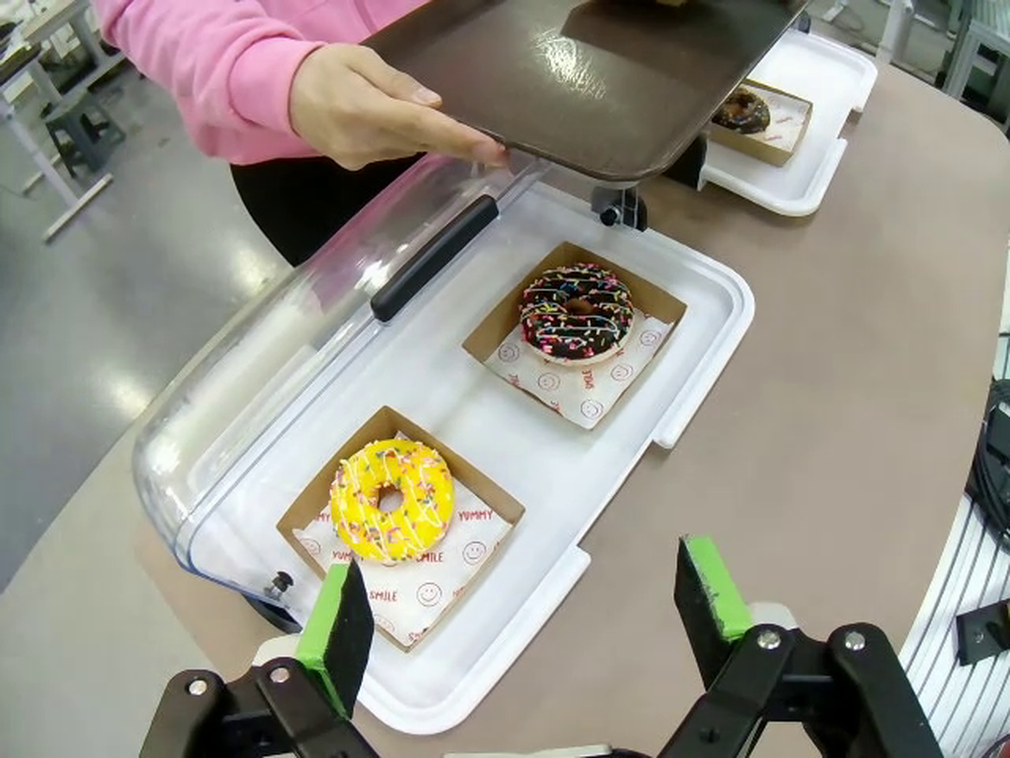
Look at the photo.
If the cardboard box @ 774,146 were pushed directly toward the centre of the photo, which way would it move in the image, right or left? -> left
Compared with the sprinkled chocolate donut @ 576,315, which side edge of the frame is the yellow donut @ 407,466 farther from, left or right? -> right
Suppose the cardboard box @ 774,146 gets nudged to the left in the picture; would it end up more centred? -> yes
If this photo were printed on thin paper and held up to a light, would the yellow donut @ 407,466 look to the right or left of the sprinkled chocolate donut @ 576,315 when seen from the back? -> right
